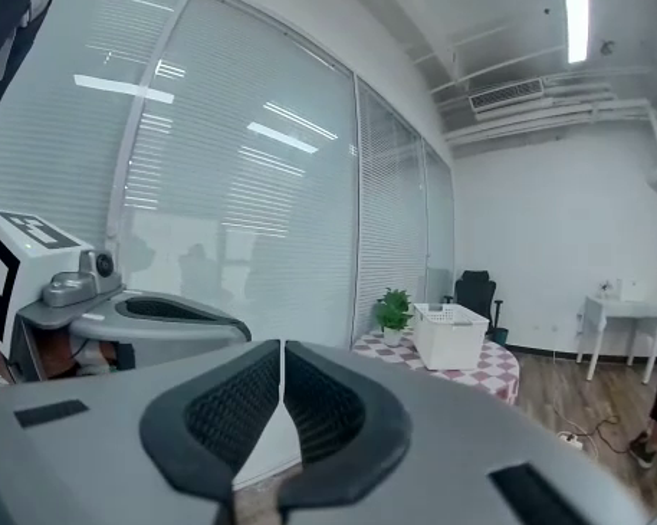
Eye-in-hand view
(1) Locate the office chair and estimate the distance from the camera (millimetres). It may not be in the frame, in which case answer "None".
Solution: column 478, row 297, 2624 millimetres
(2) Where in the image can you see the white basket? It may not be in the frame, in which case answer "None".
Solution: column 450, row 337
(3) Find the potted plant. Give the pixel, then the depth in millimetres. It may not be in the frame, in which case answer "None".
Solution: column 391, row 308, 1175 millimetres
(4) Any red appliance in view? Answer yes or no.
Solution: No
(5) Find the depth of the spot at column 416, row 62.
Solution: 1764 millimetres
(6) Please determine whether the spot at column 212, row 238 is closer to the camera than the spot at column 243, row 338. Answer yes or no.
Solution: No
